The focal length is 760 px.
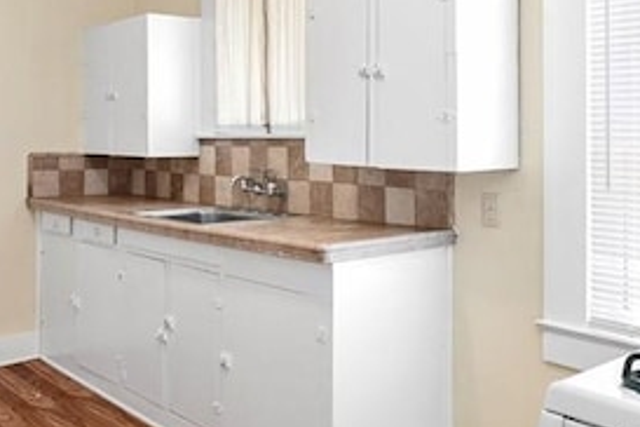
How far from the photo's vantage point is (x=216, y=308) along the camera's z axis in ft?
9.34

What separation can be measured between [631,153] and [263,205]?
1762 mm

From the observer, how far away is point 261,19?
3.48 metres

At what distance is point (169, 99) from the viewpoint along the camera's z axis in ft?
12.5

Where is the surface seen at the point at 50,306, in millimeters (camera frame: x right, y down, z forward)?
(-1463, 492, 4111)

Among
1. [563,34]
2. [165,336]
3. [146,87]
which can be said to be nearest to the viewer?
[563,34]

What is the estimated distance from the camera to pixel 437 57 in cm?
237

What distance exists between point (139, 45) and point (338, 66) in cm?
149

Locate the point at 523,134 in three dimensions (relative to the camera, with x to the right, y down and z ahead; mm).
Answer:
(668, -264, 2502)

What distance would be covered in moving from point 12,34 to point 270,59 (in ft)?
5.28

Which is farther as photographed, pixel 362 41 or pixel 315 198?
pixel 315 198

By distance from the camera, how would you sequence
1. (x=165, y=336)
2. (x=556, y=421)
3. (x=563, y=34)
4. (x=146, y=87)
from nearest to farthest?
1. (x=556, y=421)
2. (x=563, y=34)
3. (x=165, y=336)
4. (x=146, y=87)

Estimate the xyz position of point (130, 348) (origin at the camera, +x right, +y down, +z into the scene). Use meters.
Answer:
(-0.84, 0.59, 3.38)

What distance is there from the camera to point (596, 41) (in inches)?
90.5

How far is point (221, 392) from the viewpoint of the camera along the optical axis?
2.86m

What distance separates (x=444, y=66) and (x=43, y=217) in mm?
2678

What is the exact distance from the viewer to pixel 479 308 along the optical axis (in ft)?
8.76

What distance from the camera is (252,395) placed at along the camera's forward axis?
8.94 feet

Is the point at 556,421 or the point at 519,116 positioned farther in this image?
the point at 519,116

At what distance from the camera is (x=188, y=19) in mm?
3823

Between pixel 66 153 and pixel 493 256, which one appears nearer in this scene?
pixel 493 256

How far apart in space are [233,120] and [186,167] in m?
0.54

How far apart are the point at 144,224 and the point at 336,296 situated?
1.13 metres
